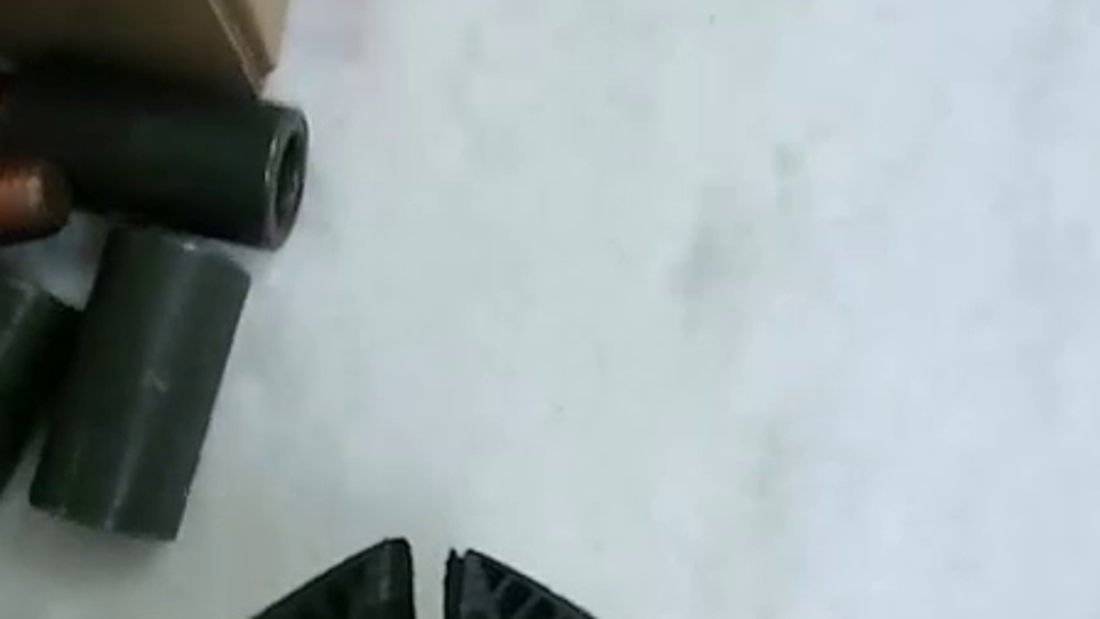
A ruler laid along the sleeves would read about 35 mm.
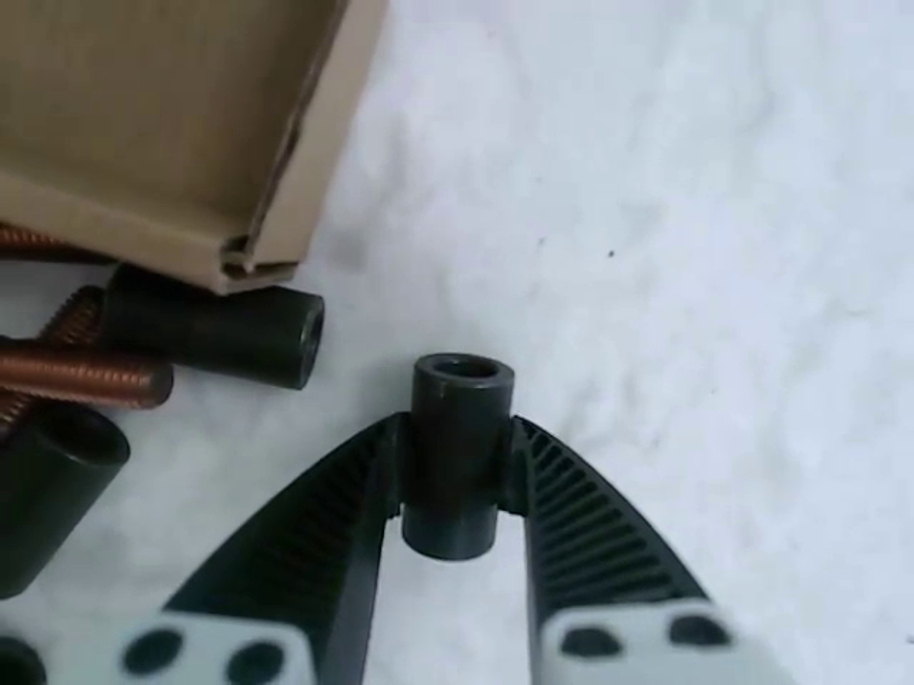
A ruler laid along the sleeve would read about 38 mm.
